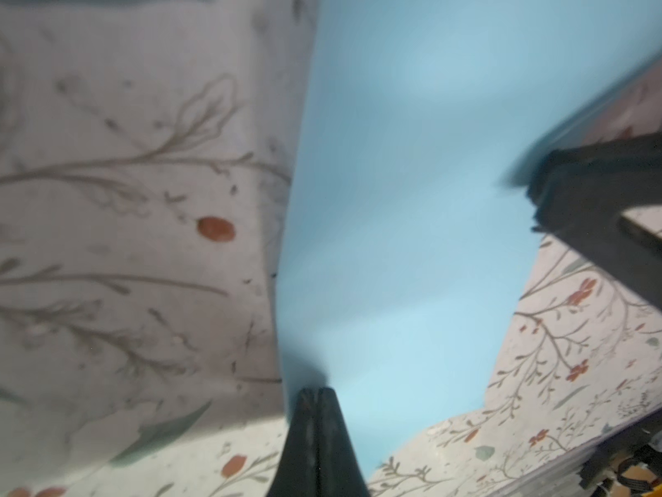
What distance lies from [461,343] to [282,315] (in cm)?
7.9

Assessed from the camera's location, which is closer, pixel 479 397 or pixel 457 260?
pixel 457 260

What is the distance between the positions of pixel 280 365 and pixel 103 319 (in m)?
0.05

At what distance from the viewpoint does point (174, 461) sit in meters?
0.09

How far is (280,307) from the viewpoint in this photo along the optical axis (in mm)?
75

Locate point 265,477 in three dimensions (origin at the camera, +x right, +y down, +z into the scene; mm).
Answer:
(-26, 84, 108)

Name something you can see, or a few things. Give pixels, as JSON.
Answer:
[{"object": "paper", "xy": [410, 224]}]

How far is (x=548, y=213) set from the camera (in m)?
0.07

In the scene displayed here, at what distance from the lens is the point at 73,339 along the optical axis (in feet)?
0.19

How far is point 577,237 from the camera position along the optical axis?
0.07 m

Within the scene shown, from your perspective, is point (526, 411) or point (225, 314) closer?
point (225, 314)

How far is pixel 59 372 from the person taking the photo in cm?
6.1

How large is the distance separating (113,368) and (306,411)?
0.05 meters

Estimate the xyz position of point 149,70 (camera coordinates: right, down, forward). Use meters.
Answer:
(-0.030, -0.028, 0.045)

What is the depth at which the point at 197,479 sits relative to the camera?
3.71 inches

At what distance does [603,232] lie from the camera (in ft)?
0.23

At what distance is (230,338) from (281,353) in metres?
0.02

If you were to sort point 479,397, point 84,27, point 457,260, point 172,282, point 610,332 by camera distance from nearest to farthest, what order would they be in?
1. point 84,27
2. point 172,282
3. point 457,260
4. point 479,397
5. point 610,332
